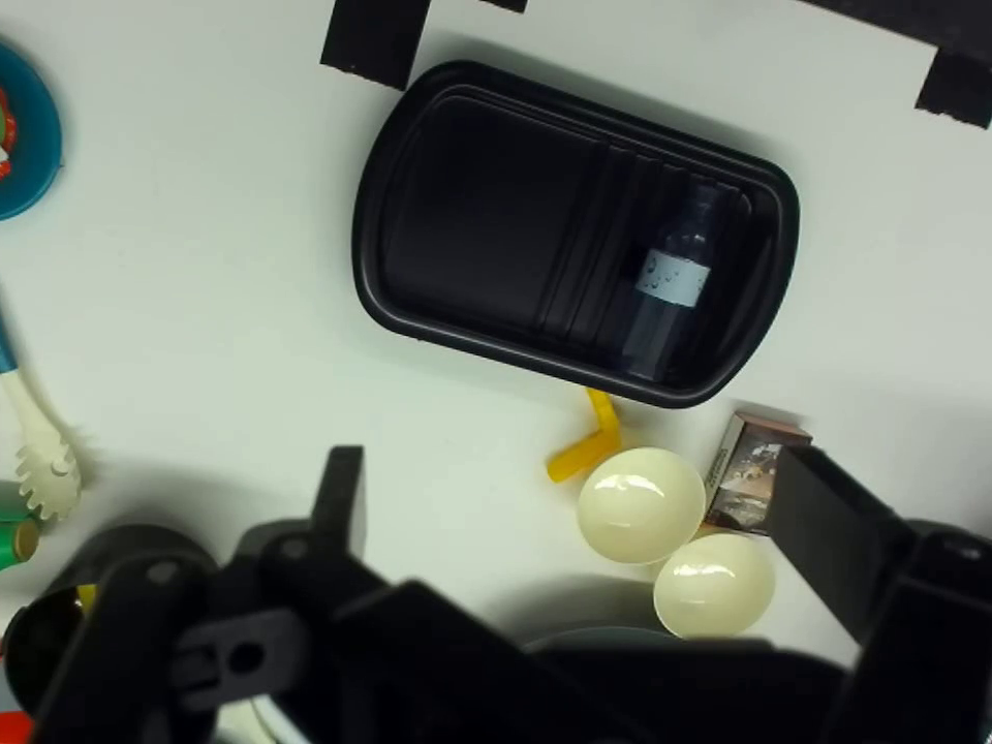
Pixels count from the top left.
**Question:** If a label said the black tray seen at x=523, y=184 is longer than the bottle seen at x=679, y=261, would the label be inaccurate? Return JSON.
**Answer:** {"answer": "no"}

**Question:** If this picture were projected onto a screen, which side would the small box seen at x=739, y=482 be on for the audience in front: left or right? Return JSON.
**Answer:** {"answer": "right"}

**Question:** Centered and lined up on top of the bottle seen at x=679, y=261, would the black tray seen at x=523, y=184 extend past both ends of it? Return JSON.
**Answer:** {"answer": "yes"}

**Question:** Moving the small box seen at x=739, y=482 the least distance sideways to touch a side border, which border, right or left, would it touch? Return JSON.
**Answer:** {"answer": "right"}

